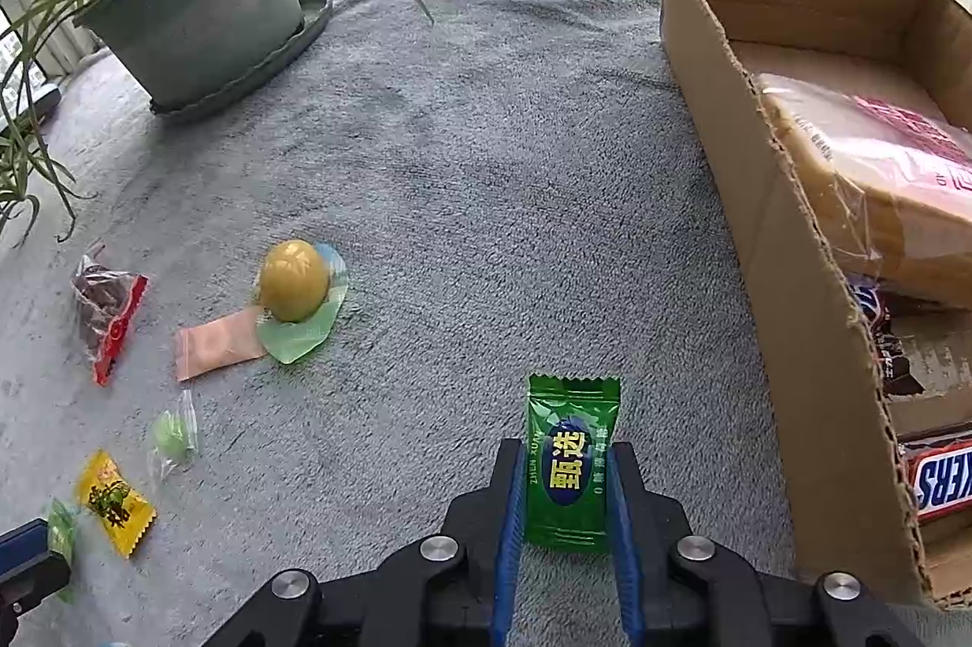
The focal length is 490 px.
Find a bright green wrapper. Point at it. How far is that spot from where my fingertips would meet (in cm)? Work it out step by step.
Where the fingertips would meet: at (563, 467), depth ≈ 12.9 cm
Bright green wrapper: at (572, 416), depth ≈ 12.6 cm
Ahead = object depth - fingertip depth = 12.6 - 12.9 = -0.3 cm
Right of the fingertips ≈ 0.2 cm
Down from the fingertips ≈ -1.5 cm
Distance = √(ahead² + right² + down²) = √((-0.3)² + 0.2² + (-1.5)²) = 1.5 cm
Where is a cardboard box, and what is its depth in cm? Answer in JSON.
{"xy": [834, 18], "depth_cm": 18.7}
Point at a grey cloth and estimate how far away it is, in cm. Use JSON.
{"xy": [506, 178], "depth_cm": 17.8}
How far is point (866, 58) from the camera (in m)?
0.203
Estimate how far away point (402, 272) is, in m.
0.164
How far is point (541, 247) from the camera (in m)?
0.164
